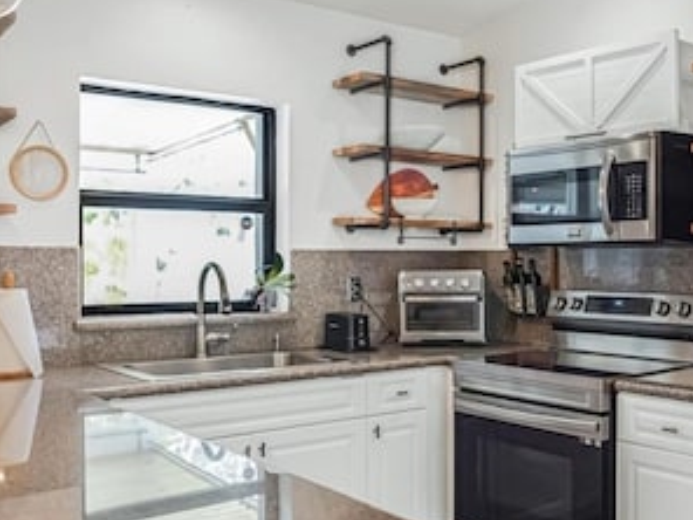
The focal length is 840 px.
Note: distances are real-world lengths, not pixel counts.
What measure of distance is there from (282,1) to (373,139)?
0.76 metres

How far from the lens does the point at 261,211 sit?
3.94 m

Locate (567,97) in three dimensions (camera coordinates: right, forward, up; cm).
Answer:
(93, 344, 68)

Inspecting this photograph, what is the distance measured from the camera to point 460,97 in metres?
4.16

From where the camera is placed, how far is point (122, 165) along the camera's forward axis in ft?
11.9

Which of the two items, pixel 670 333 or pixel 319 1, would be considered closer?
pixel 670 333

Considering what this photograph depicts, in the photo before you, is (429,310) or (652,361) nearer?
(652,361)

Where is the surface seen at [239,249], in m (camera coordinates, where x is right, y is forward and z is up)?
(-0.47, 3.91, 0.05)

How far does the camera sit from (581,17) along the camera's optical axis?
148 inches

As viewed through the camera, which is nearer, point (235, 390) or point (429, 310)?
point (235, 390)

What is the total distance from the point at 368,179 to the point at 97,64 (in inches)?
53.0

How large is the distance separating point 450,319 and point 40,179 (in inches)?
71.5

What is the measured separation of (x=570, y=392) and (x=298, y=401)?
1.00 meters

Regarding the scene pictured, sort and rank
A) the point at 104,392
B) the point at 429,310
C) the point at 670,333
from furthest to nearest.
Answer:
the point at 429,310
the point at 670,333
the point at 104,392

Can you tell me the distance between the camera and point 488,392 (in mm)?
3257

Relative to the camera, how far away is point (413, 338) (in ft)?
12.8

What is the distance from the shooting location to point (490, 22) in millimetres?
4243

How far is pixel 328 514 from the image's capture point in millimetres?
1240

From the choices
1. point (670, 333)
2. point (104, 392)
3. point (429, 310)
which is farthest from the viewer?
point (429, 310)

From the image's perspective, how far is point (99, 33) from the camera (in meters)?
3.38

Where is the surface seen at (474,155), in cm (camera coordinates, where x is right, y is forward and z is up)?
(66, 424, 53)

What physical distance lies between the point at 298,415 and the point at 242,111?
4.93 ft

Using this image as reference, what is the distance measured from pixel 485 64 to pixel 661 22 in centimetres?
107
